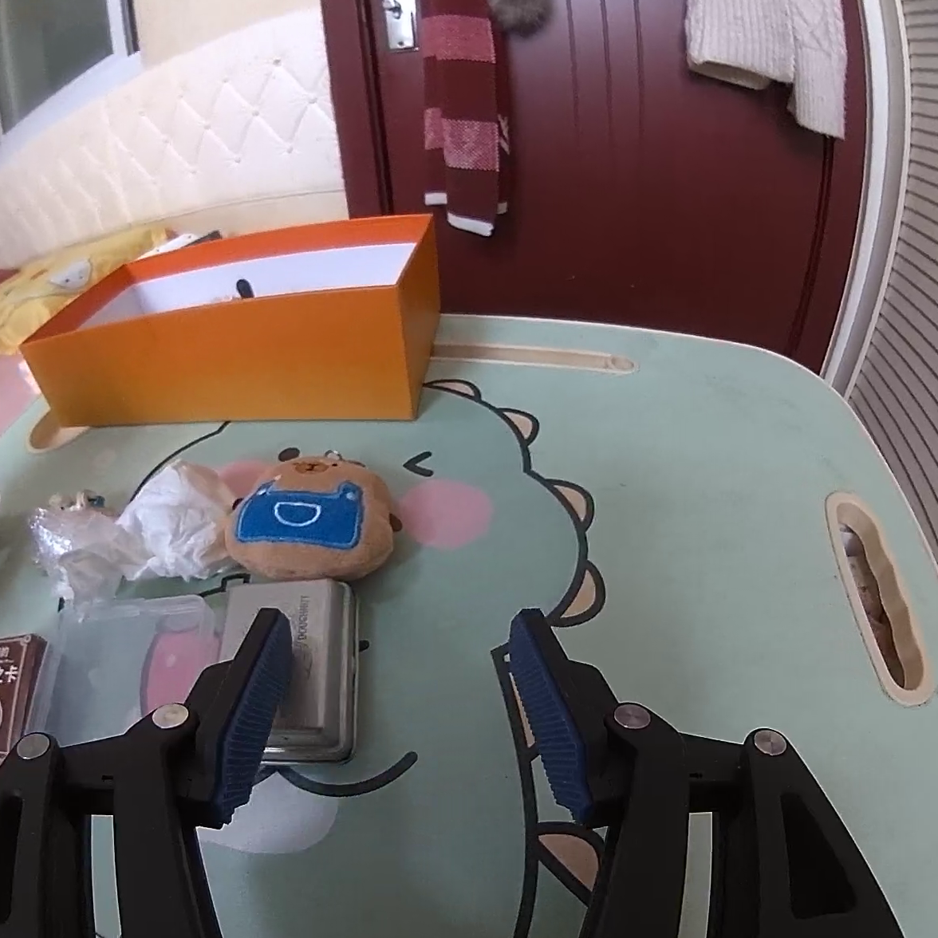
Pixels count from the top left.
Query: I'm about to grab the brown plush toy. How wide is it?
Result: The estimated width of the brown plush toy is 0.052 meters.
